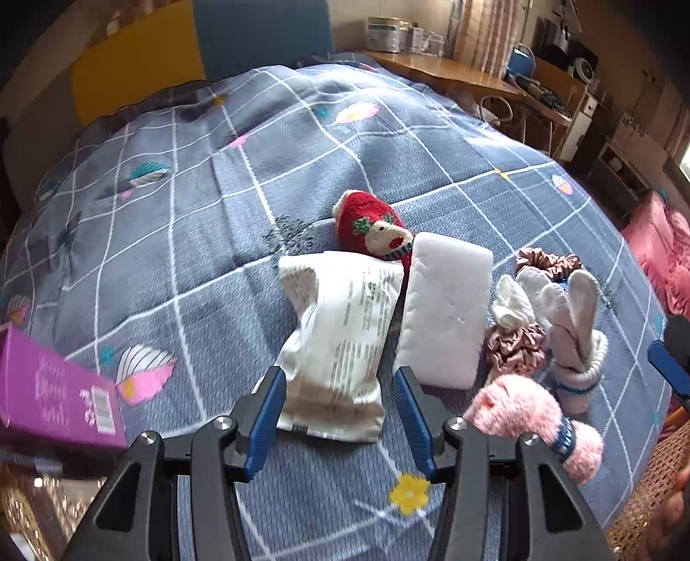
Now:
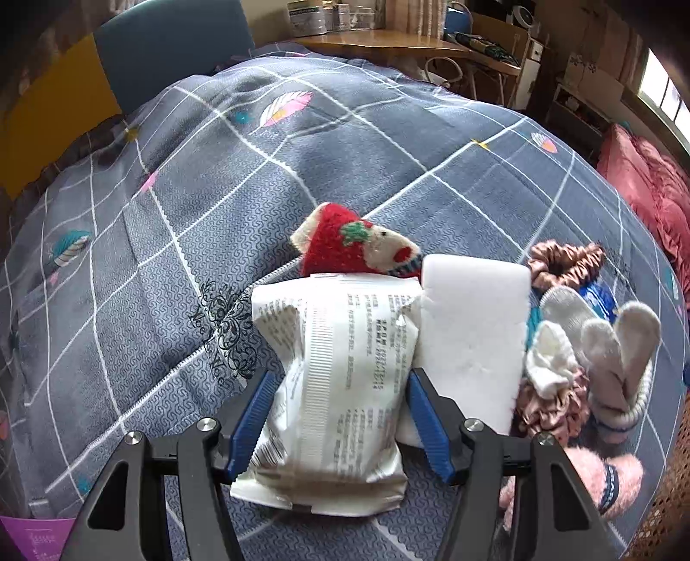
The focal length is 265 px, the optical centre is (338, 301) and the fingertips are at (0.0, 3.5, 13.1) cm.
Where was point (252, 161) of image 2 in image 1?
[327, 145]
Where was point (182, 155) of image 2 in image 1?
[271, 128]
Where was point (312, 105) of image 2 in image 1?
[379, 116]
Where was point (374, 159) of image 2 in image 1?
[416, 165]
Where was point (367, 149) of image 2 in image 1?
[413, 157]
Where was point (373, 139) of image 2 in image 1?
[418, 151]
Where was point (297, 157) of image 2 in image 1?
[362, 150]
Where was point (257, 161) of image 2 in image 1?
[331, 146]
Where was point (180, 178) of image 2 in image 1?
[267, 144]
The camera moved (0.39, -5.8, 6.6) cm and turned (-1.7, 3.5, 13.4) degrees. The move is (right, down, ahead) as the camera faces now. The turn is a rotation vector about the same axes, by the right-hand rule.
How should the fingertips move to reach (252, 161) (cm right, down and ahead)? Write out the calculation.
Same point in image 1: (327, 145)
Lens distortion: too large to triangulate
Depth: about 19.8 cm
Right of the camera: about -7.5 cm
Down from the camera: about -12.1 cm
Offset = (right, down, depth) - fingertips = (-7.5, -12.1, 19.8) - (0.0, 3.5, 13.1) = (-7.5, -15.6, 6.7) cm
Would closing now pinch that exact spot? no
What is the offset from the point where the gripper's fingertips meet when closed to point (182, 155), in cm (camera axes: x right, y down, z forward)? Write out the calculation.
Same point in image 1: (271, 128)
Lens distortion: too large to triangulate
Depth: about 21.4 cm
Right of the camera: about -16.6 cm
Down from the camera: about -15.5 cm
Offset = (right, down, depth) - fingertips = (-16.6, -15.5, 21.4) - (0.0, 3.5, 13.1) = (-16.6, -19.0, 8.3) cm
Would closing now pinch that exact spot? no
